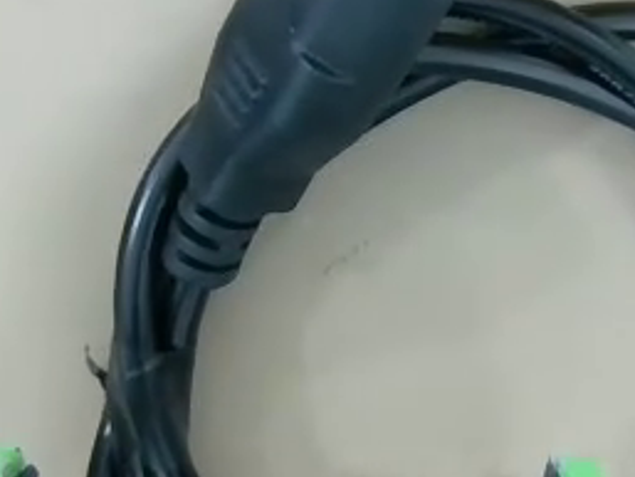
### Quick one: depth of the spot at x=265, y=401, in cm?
approximately 15.5 cm

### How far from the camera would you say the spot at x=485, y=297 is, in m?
approximately 0.150 m

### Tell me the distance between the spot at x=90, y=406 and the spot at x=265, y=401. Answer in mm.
approximately 31 mm

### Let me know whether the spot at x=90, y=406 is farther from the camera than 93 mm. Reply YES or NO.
YES

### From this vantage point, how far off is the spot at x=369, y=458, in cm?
approximately 15.9 cm

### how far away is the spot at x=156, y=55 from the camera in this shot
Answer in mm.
approximately 138 mm

